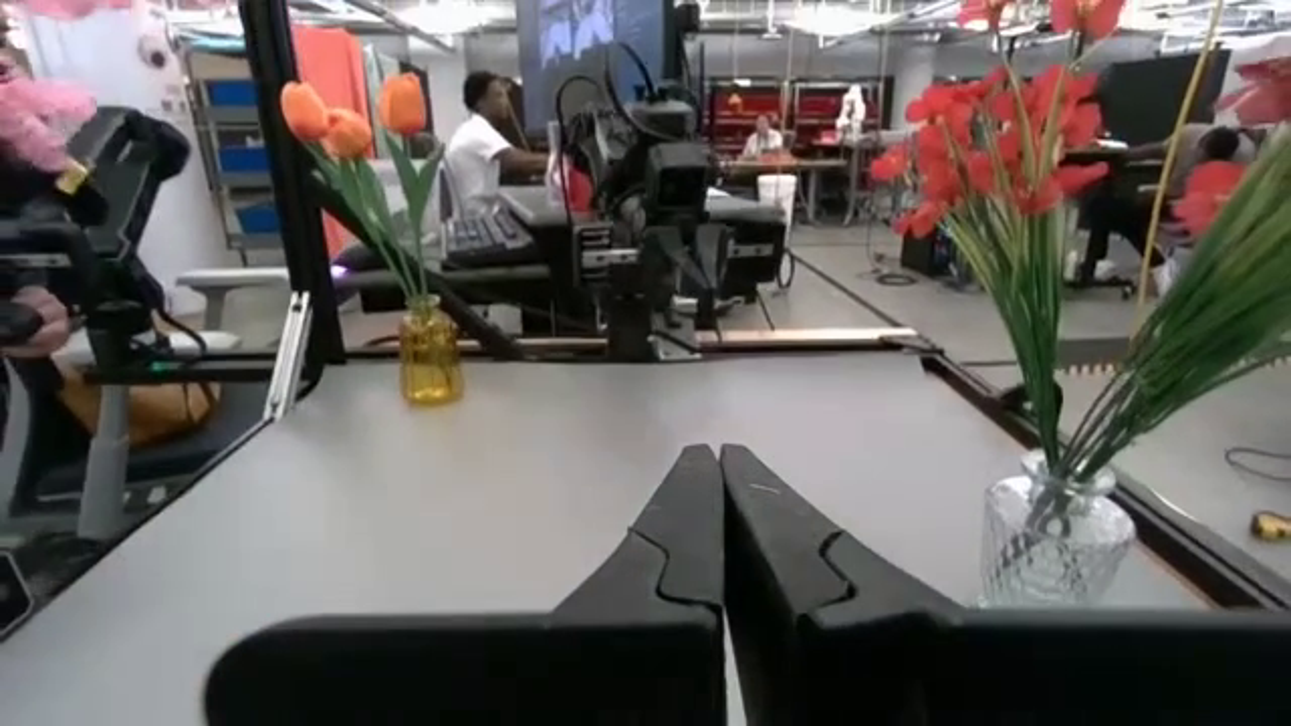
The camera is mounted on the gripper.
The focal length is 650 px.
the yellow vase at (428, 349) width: 2.4 inches
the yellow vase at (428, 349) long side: 4.7 inches
